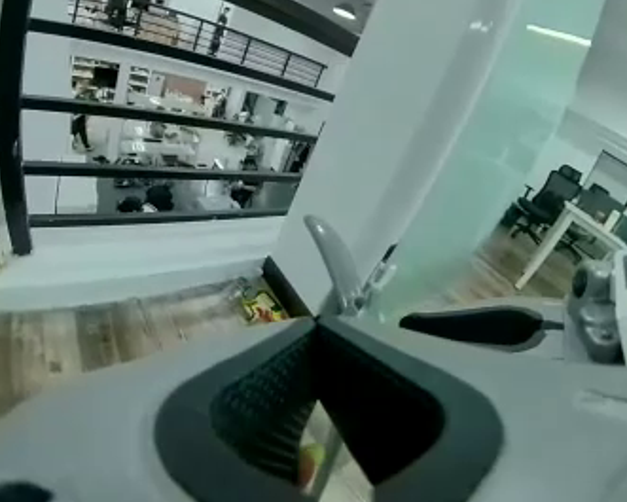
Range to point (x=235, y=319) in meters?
roughly 0.99 meters
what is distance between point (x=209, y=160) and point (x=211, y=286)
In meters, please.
roughly 5.50 meters
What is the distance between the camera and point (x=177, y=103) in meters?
roughly 5.64 meters
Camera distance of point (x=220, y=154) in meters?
roughly 5.40 meters
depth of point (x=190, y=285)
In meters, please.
roughly 0.97 meters
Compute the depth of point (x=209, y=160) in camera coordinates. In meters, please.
roughly 5.76 meters
